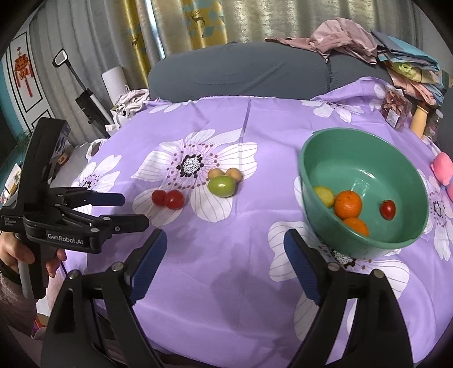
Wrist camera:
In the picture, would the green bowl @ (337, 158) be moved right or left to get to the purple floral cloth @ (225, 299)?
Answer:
left
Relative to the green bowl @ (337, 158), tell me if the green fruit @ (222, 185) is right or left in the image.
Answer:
left
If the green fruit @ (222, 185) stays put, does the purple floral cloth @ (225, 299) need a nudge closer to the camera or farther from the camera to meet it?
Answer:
farther
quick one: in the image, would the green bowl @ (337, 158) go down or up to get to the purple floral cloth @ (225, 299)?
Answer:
down
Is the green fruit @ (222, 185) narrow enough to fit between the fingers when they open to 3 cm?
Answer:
No.
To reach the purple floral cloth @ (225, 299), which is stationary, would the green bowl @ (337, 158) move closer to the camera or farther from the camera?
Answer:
closer
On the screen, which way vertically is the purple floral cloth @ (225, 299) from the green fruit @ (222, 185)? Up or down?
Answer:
down
